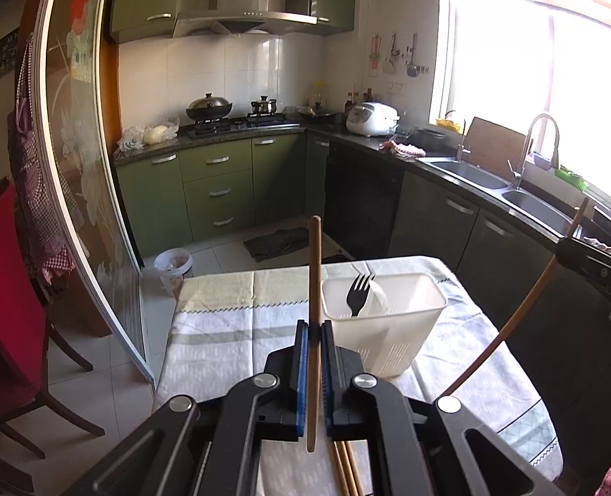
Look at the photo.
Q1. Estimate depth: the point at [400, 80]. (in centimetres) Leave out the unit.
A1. 151

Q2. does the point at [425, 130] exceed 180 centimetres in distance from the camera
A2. No

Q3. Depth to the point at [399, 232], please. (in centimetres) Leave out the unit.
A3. 124

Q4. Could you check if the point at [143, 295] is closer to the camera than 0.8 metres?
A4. No

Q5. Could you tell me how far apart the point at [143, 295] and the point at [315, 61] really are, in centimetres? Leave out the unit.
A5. 229

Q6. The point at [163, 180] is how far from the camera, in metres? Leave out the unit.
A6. 1.42

